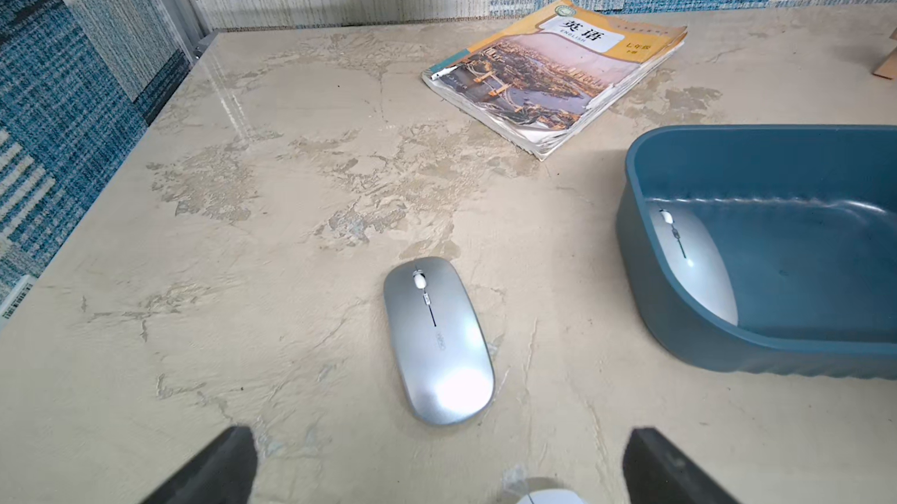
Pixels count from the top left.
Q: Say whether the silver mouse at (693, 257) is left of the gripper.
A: No.
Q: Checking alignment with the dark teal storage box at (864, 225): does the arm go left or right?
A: Right.
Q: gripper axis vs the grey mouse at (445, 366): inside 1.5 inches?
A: No.
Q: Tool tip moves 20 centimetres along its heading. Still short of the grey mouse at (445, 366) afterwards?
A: No.
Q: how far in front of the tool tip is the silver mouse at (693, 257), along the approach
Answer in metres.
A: 0.159 metres.
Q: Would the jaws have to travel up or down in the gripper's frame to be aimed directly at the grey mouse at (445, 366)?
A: Down.
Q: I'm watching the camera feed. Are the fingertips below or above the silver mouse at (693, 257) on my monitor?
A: Below.
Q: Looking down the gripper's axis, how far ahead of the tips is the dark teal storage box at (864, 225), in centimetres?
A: 20.2 centimetres.
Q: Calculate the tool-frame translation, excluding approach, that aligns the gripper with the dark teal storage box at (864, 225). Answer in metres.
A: Right: 0.320 metres, then down: 0.048 metres.
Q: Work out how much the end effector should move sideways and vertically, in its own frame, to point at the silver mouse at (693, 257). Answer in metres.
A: Right: 0.165 metres, then down: 0.048 metres.
